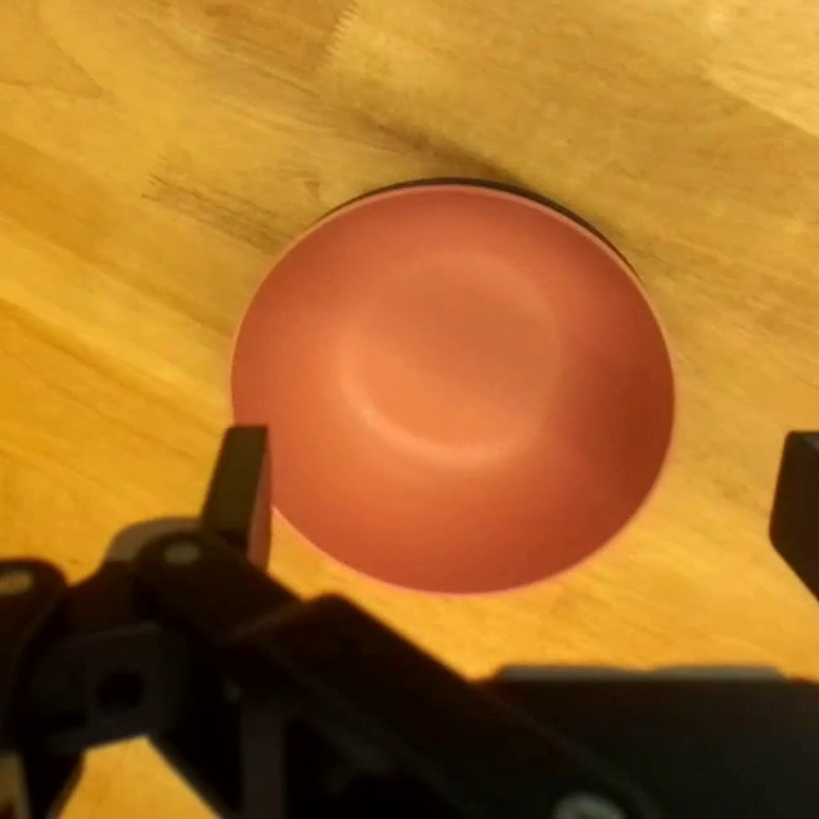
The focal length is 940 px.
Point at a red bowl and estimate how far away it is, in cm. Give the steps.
Pixel: (451, 370)
Edge pixels: (363, 195), (544, 580)
Size in pixels = sqrt((544 - 363)^2 + (580 - 195)^2) = 425 px
Real size ≈ 17.7 cm
Depth = focal length * real size / size in pixels = 940 * 17.7 / 425 = 39.1 cm
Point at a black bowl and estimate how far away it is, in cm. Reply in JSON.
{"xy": [522, 192], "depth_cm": 41.4}
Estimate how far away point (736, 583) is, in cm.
45.2
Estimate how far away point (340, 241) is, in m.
0.395
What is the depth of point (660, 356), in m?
0.375
